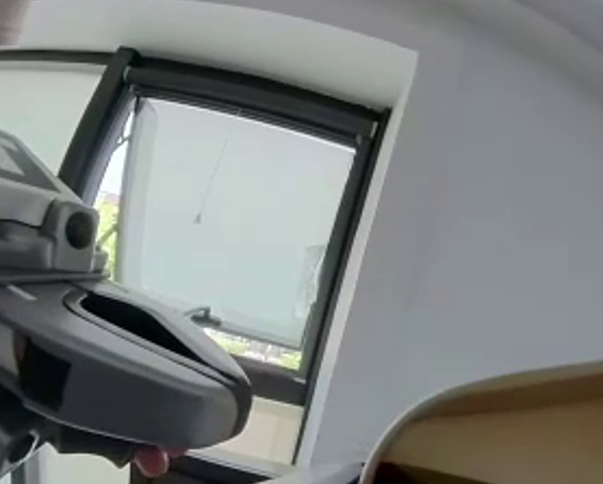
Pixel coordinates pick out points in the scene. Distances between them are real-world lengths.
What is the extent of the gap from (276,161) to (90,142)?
0.585 meters

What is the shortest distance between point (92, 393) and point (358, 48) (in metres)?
0.893

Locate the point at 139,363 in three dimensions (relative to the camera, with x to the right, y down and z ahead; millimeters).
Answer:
(-57, 39, 105)

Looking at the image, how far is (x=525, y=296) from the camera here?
635 millimetres

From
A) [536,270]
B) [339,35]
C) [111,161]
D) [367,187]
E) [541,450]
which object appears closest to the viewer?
[541,450]

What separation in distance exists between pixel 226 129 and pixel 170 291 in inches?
24.24

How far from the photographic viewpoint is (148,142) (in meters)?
1.145

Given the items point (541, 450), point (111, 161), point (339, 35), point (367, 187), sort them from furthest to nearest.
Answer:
point (111, 161)
point (367, 187)
point (339, 35)
point (541, 450)

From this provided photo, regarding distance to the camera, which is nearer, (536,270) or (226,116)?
(536,270)

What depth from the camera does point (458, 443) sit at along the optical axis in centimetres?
9.4

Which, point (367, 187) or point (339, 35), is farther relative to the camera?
point (367, 187)

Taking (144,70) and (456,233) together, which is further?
(144,70)

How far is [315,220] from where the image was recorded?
3.692ft

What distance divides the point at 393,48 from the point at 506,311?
68.1 cm

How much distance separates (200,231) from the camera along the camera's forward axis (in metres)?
1.178

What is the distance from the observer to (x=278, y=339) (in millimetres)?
1200

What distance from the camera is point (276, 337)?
120.3 cm

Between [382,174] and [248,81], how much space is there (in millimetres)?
580

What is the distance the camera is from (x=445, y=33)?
73.4cm

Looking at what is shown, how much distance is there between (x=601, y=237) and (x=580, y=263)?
4.74 inches

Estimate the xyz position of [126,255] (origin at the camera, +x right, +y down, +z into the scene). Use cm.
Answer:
(-66.5, 3.3, 122.7)

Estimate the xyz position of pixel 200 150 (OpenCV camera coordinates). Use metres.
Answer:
(-0.342, -0.310, 1.129)

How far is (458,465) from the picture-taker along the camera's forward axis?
92mm
